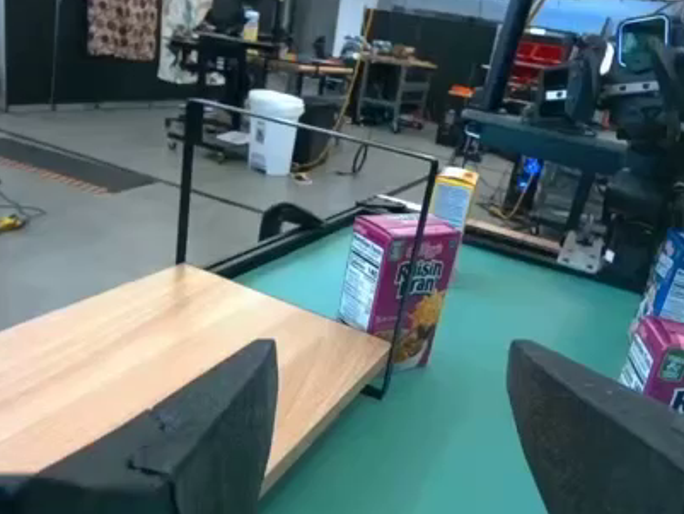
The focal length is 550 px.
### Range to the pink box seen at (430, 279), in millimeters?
Roughly 422 mm.

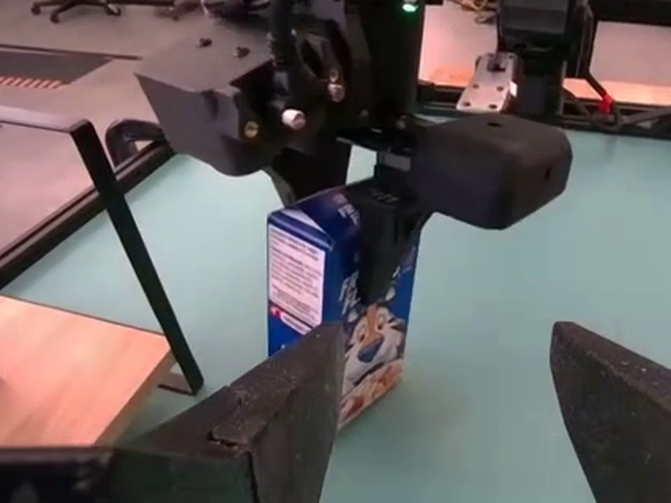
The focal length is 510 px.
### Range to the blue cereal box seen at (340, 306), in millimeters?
Roughly 237 mm.

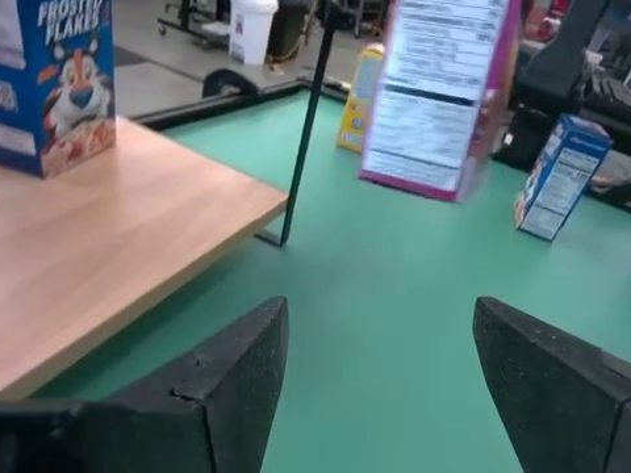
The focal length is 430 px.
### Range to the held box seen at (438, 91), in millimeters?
Roughly 151 mm.

